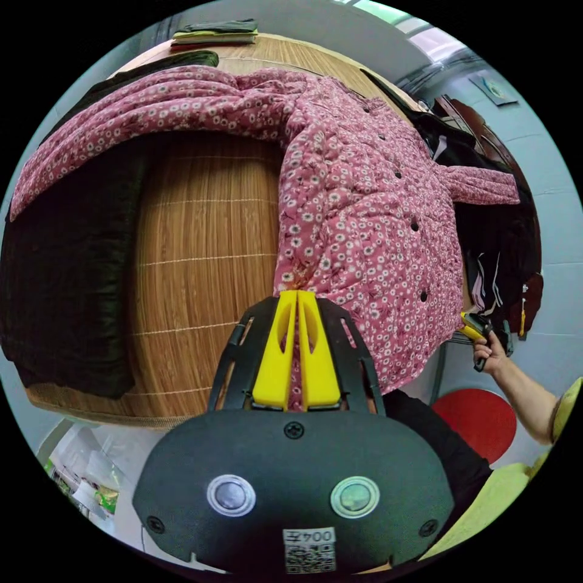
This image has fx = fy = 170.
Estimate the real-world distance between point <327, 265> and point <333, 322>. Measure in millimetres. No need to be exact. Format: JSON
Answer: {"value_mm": 88}
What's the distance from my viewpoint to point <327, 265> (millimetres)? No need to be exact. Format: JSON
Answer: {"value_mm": 169}
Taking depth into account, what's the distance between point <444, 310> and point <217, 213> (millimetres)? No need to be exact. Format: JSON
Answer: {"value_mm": 415}
